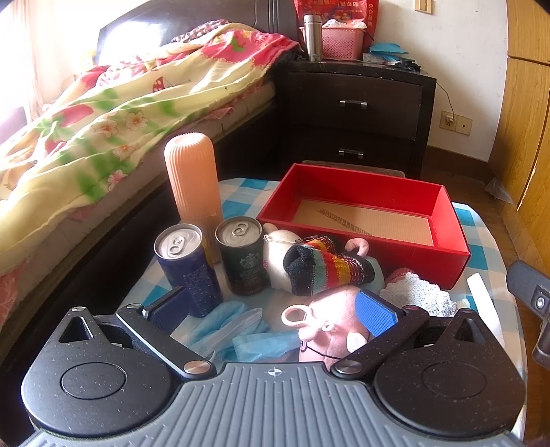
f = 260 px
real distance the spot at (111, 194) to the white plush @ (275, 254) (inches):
11.0
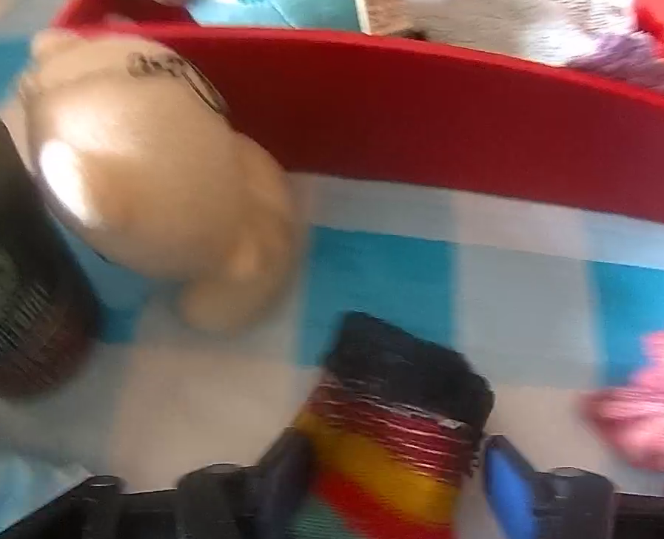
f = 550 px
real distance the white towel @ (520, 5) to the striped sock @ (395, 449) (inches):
7.7
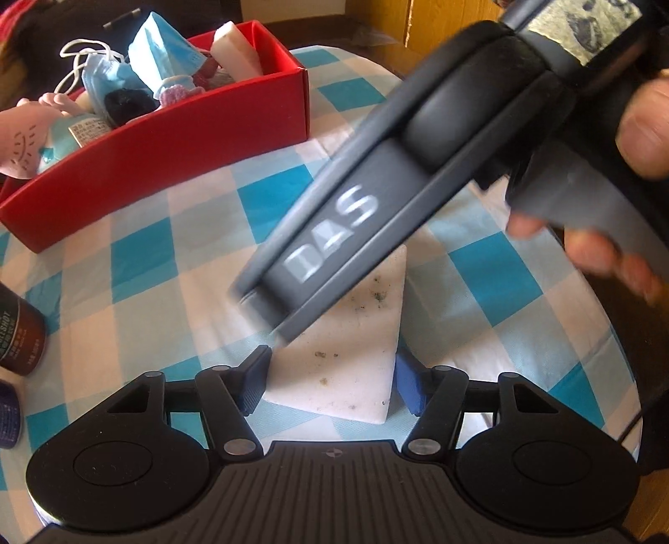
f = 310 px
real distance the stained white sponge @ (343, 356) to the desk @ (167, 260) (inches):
5.4
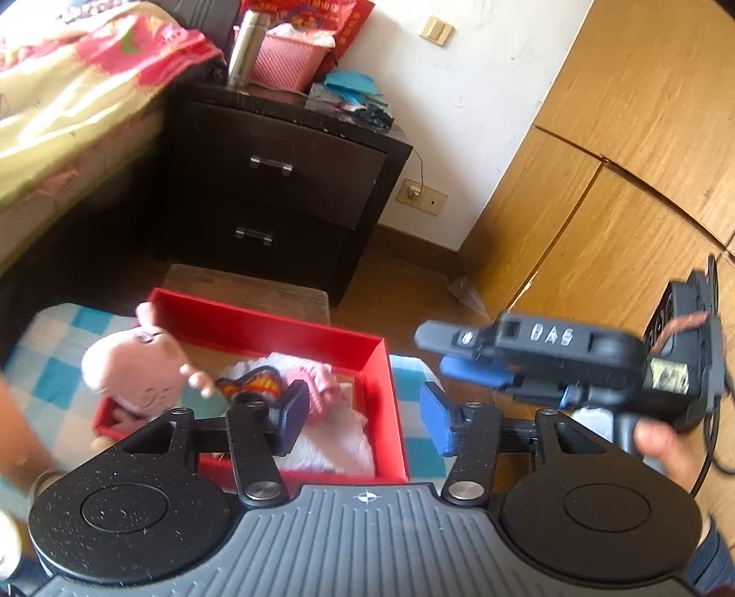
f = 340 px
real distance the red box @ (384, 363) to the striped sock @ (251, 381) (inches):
6.1
